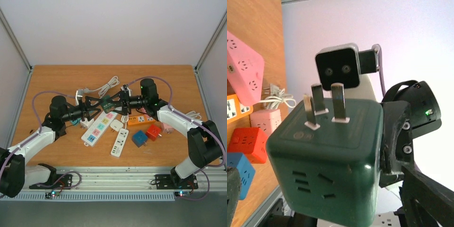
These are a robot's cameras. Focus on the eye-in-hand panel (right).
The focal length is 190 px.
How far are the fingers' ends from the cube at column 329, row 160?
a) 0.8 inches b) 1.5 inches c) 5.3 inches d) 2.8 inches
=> a)
